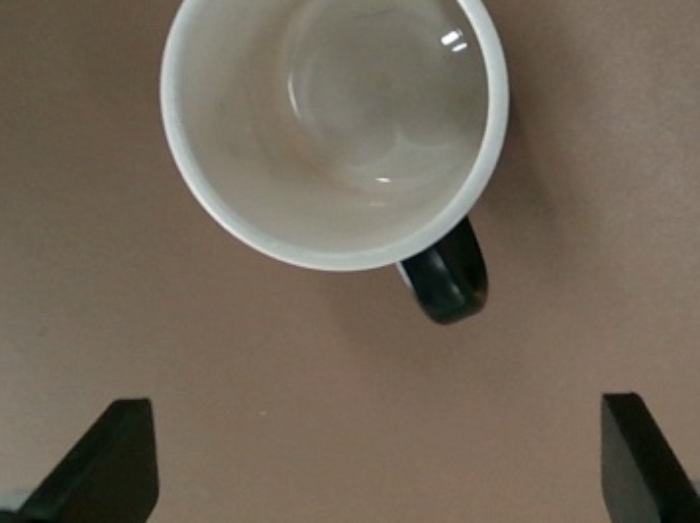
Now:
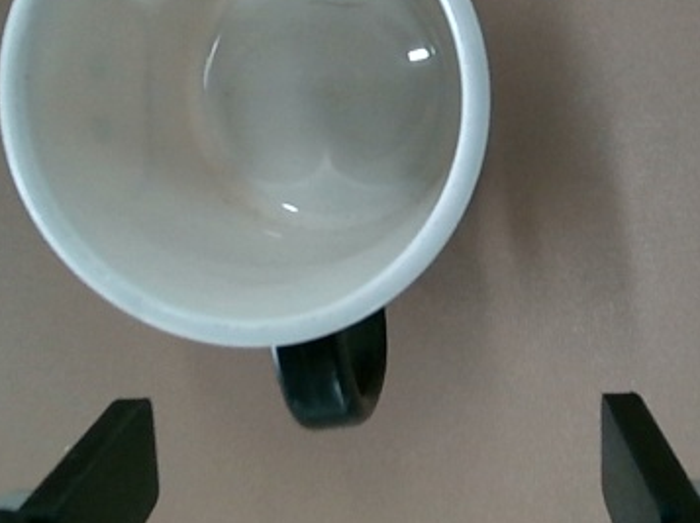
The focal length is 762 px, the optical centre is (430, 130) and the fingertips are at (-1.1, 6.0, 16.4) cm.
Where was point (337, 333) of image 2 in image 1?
[438, 244]
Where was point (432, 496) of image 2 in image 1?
[554, 376]
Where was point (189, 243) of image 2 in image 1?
[318, 217]
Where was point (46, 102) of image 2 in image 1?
[198, 138]
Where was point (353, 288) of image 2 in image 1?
[438, 213]
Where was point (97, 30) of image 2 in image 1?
[214, 79]
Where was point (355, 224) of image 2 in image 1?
[436, 177]
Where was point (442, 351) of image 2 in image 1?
[531, 260]
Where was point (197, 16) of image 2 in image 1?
[273, 52]
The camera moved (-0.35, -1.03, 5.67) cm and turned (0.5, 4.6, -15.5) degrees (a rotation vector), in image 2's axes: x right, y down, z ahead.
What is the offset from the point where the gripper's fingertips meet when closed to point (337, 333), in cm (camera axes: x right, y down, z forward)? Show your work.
In image 1: (438, 244)
Lens distortion: small
Without the rotation = (438, 244) rotated by (-0.5, -4.6, 15.5) degrees = (346, 241)
Disparity in y = 241 - 333 = -92 px
Pixels from centre = 241 - 130 = 111 px
Depth = (focal length × move down - pixels from centre × move ahead) / disparity = (762 × (-1.03) - 111 × 5.67) / (-92) = (-784.86 - 629.37) / (-92) = -1414.23 / (-92) = 15.4 cm
Right of the camera = (x - centre x) × depth / focal length = (337 - 430) × 15.4 / 762 = -1.9 cm
Down from the camera = (y - centre y) × depth / focal length = (333 - 130) × 15.4 / 762 = 4.1 cm
Offset = (right, down, depth) - fingertips = (-1.9, 4.1, 15.4) - (-1.1, 6.0, 16.4) = (-0.8, -1.9, -1.0) cm
Between the fingers? no
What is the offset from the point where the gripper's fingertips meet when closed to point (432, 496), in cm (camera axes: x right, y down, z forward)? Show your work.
In image 1: (554, 376)
Lens distortion: small
Without the rotation = (554, 376) rotated by (-0.5, -4.6, 15.5) degrees = (422, 398)
Disparity in y = 398 - 496 = -98 px
Pixels from centre = 398 - 130 = 268 px
Depth = (focal length × move down - pixels from centre × move ahead) / disparity = (762 × (-1.03) - 268 × 5.67) / (-98) = (-784.86 - 1519.56) / (-98) = -2304.42 / (-98) = 23.5 cm
Right of the camera = (x - centre x) × depth / focal length = (432 - 430) × 23.5 / 762 = 0.1 cm
Down from the camera = (y - centre y) × depth / focal length = (496 - 130) × 23.5 / 762 = 11.3 cm
Offset = (right, down, depth) - fingertips = (0.1, 11.3, 23.5) - (-1.1, 6.0, 16.4) = (1.2, 5.3, 7.1) cm
Between the fingers? no
